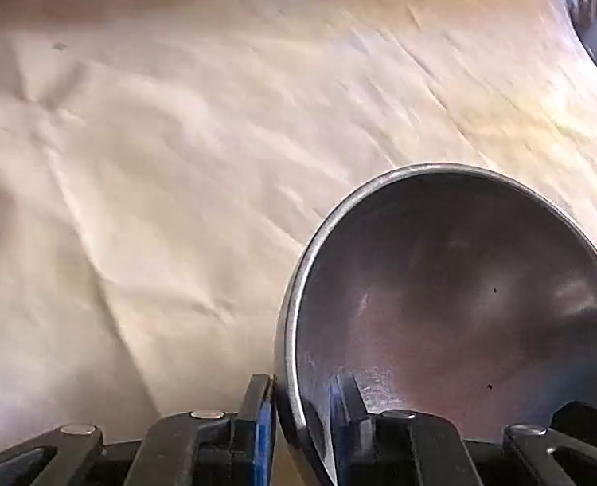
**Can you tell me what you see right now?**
I see a shiny metal bowl with its rim between my dark gripper fingers, over a creased tan surface that looks like paper, with part of another shiny metal object in the top right corner.

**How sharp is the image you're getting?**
Somewhat soft and smeary

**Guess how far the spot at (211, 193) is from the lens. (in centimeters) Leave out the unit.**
28.5

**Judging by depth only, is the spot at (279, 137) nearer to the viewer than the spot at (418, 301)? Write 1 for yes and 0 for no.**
0

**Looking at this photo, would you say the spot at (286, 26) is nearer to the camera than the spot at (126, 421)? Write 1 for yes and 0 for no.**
0

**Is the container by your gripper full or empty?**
It looks empty, apart from a couple of tiny dark specks.

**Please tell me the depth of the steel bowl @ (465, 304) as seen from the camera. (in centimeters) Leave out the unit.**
20.3

